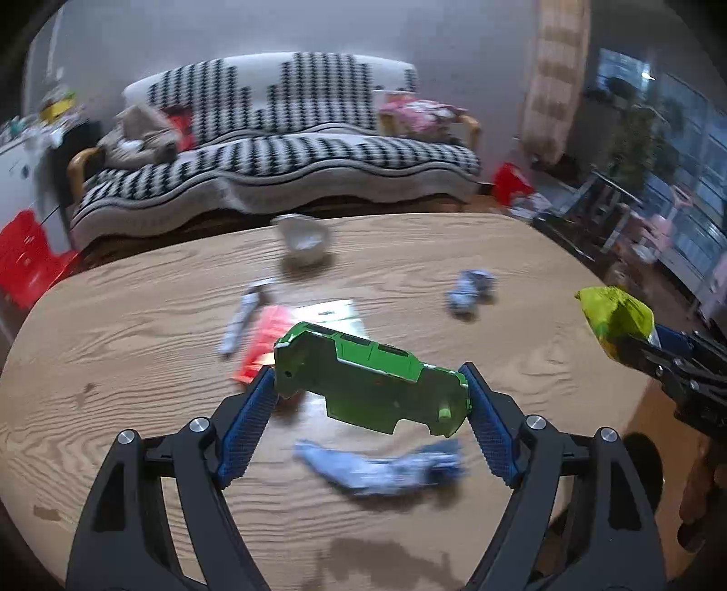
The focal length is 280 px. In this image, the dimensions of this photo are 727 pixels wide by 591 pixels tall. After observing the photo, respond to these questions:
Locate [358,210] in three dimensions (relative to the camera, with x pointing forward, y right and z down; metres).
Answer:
(0.965, -0.021, -0.298)

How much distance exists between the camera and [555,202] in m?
2.060

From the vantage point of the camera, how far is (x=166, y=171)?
68.1cm

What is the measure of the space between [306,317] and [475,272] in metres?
0.223

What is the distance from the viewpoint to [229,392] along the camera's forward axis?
22.9 cm

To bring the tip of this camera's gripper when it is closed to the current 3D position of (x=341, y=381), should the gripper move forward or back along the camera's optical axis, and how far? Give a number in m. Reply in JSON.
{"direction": "back", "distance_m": 0.027}

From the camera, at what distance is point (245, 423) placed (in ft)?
0.263

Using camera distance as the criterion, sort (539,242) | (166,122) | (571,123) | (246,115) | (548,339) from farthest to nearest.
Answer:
1. (571,123)
2. (246,115)
3. (166,122)
4. (539,242)
5. (548,339)

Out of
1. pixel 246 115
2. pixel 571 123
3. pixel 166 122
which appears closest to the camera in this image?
pixel 166 122

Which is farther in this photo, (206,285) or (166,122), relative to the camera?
(166,122)

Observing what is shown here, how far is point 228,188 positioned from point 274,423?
0.766 m

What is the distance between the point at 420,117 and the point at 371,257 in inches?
38.63

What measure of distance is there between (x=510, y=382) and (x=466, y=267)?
212mm

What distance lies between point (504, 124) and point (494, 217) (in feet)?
6.082

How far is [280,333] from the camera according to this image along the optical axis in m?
0.249

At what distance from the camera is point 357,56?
109.7 cm

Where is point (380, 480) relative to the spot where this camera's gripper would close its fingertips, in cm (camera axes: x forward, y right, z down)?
(3.4, 1.2, 9.7)

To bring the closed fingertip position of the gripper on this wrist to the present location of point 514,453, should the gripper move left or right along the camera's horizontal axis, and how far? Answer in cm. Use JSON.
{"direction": "right", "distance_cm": 4.4}

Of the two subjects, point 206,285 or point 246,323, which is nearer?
point 246,323

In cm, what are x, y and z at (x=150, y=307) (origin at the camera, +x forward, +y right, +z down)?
(29.4, -28.8, 1.8)

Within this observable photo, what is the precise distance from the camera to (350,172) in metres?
0.870

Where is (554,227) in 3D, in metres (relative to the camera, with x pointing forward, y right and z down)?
(1.139, 0.953, -0.334)

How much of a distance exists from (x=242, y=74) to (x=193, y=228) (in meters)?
0.861

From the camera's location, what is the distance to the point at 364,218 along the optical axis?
20.49 inches

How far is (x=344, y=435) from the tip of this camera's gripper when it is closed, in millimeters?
119

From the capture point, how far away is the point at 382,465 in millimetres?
176
